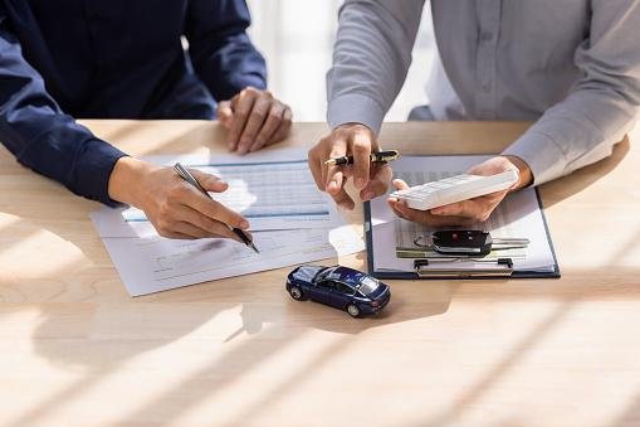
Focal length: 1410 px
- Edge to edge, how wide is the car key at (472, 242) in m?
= 0.03
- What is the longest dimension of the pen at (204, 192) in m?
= 0.15
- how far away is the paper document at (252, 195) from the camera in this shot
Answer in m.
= 1.80
